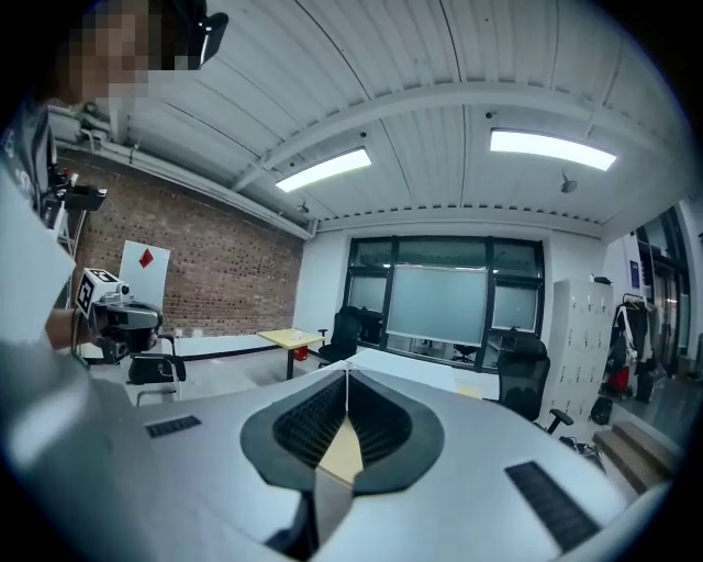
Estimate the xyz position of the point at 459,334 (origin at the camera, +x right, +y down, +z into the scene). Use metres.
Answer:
(1.924, 0.766, 2.490)

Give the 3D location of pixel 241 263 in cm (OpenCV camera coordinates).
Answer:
(-190.8, -46.0, 272.4)

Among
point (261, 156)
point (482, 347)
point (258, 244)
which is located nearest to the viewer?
point (261, 156)

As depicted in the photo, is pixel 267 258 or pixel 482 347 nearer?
pixel 482 347

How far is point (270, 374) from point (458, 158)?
383.1cm

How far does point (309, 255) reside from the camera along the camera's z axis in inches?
152.62

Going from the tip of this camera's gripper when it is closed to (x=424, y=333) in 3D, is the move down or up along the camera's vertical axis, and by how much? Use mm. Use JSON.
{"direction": "down", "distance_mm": 733}

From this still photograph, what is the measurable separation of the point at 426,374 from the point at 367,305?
2.764 m

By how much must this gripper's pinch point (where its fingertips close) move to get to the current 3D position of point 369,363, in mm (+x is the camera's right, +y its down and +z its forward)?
(112, 289, 620)

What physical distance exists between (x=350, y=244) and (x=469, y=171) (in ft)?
8.575

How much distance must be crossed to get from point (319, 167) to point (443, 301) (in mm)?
2742

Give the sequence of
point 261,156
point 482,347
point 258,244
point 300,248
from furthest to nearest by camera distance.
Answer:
point 300,248
point 258,244
point 482,347
point 261,156

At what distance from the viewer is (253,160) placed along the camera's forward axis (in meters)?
1.745

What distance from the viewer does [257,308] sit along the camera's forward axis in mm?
3090

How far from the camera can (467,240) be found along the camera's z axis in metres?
2.576

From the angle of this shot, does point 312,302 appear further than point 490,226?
Yes

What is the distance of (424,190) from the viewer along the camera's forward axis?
2089 millimetres

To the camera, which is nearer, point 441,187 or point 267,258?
point 441,187

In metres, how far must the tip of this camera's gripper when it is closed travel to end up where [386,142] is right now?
2.129

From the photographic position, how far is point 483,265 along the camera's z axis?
245.9 cm

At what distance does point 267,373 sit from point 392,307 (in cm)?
247.2

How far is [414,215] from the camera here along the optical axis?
104.51 inches

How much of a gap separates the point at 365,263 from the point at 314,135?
2620 millimetres

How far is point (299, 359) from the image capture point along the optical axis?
3024mm

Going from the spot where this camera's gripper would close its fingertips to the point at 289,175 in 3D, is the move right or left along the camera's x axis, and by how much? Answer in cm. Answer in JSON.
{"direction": "left", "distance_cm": 66.5}

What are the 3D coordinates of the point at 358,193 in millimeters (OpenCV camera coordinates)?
(191, -1534, 2464)

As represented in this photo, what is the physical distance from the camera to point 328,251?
3.606 meters
